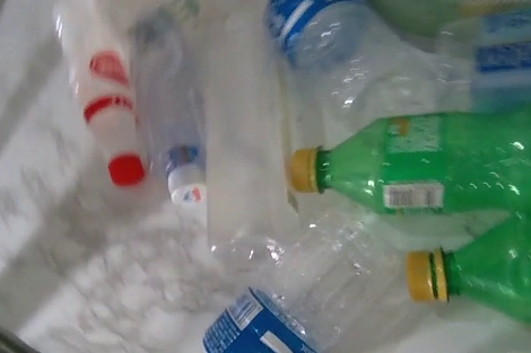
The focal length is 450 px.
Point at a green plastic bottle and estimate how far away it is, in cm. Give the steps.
Pixel: (451, 161)
Opposite edges: (433, 114), (438, 211)
Apparent span = √((438 − 433)² + (211 − 114)²) = 97 px
Actual span ≈ 5.5 cm
Depth = focal length × actual span ÷ apparent span = 450 × 5.5 ÷ 97 = 25.5 cm
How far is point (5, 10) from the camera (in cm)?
60.0
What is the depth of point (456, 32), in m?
0.266
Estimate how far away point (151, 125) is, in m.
0.393
